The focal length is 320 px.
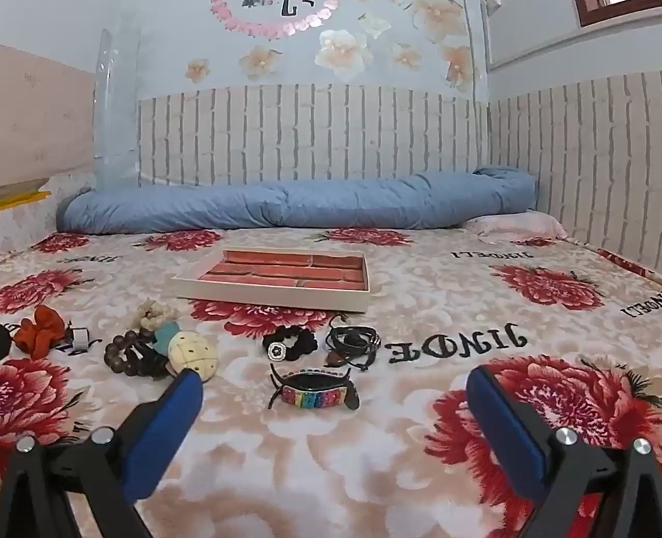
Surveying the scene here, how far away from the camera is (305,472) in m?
0.194

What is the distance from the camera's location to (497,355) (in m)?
0.350

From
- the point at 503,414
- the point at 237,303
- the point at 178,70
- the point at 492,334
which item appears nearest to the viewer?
the point at 503,414

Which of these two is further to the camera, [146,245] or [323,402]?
[146,245]

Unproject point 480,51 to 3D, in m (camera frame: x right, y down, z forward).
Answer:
(0.824, -1.210, 1.324)

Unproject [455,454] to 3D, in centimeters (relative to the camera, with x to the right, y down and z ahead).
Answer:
(9.7, 14.4, 20.5)

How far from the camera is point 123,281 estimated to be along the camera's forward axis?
56.8cm

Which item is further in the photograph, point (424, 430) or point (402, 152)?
point (402, 152)

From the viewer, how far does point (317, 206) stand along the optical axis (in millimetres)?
1094

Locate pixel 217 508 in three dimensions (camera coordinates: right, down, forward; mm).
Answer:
(-75, 156, 156)

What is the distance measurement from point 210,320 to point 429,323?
0.321 metres

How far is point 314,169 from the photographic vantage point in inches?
58.14

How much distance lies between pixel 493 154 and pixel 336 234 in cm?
107.5

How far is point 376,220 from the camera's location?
1106 millimetres

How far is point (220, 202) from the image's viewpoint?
1.068m

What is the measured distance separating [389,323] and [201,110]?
1.412 m

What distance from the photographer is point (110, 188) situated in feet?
4.421

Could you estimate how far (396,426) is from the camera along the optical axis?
24.7 cm

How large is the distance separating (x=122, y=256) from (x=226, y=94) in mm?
986

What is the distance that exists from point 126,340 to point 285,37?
1.520 m

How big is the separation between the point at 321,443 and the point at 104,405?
0.721 feet

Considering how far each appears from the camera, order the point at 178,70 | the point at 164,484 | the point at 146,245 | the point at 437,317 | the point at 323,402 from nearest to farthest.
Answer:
1. the point at 164,484
2. the point at 323,402
3. the point at 437,317
4. the point at 146,245
5. the point at 178,70

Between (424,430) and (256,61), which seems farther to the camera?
(256,61)
